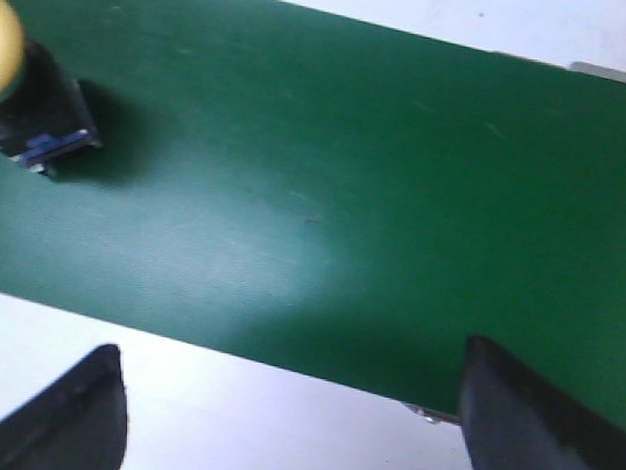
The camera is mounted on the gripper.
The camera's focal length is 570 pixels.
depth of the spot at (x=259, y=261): 0.228 metres
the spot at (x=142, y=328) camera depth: 0.222 metres
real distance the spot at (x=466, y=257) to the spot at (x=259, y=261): 0.083 metres
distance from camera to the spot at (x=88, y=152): 0.230 metres
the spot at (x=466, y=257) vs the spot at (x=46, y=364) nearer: the spot at (x=466, y=257)
